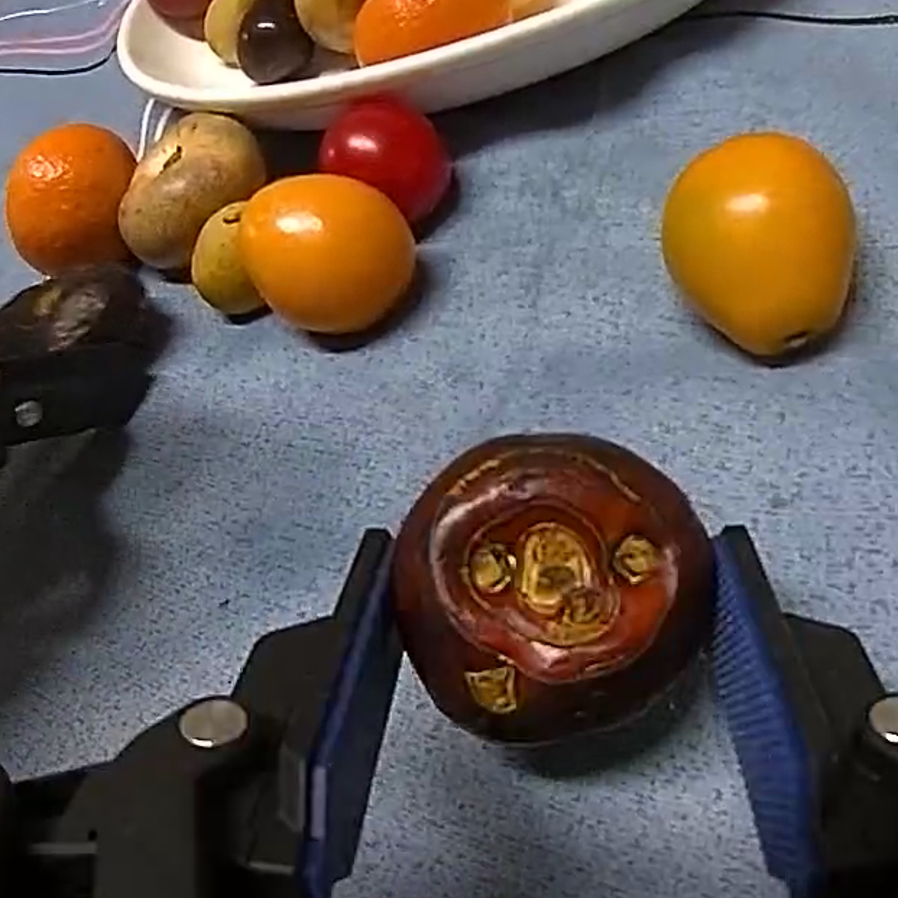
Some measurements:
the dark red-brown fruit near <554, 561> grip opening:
40 millimetres
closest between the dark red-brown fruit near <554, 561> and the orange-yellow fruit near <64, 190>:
the dark red-brown fruit
